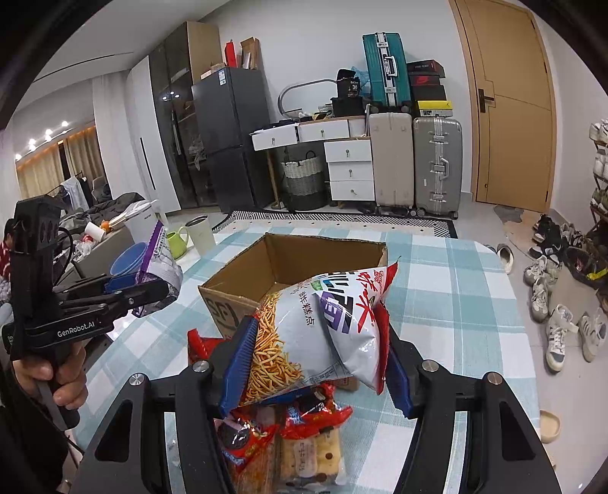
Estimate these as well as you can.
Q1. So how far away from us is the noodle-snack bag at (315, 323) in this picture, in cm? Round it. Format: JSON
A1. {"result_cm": 10}

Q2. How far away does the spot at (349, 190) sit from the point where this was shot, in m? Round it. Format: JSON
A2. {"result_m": 2.17}

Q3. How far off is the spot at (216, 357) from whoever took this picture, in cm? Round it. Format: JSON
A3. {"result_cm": 8}

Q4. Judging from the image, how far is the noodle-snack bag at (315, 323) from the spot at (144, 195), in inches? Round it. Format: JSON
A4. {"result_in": 170}

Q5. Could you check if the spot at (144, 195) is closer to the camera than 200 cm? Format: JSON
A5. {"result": false}

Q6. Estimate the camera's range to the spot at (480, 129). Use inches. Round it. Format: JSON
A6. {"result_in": 75}

